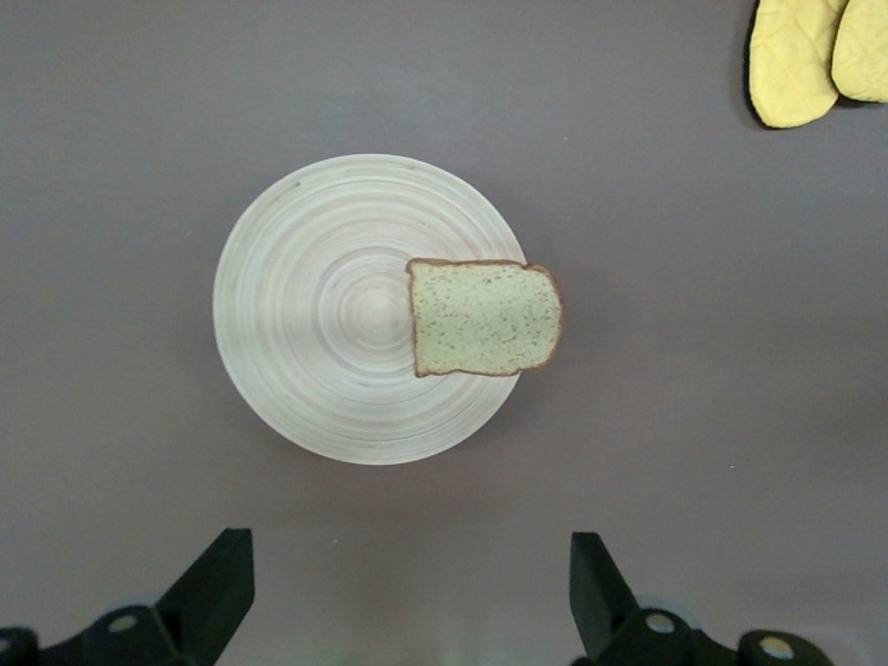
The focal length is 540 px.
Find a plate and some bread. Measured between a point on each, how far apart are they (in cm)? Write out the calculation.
Plate: at (312, 319), depth ≈ 52.7 cm
Bread: at (489, 319), depth ≈ 50.0 cm
Gap in the image plane ≈ 17.0 cm
Depth gap = 52.7 − 50.0 = 2.7 cm
Distance = √(gap in the image plane² + depth gap²) = √(17.0² + 2.7²) = 17.2 cm
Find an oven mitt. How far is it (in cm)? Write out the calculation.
Position in the image: (794, 90)
Edges: (750, 61), (829, 64)
Apparent span = √((829 − 750)² + (64 − 61)²) = 79 px
Physical span ≈ 7.3 cm
Depth = focal length × physical span / apparent span = 540 × 7.3 / 79 = 49.9 cm
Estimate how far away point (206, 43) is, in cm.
47.3
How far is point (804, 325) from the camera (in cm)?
57.4
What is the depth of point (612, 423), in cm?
58.8
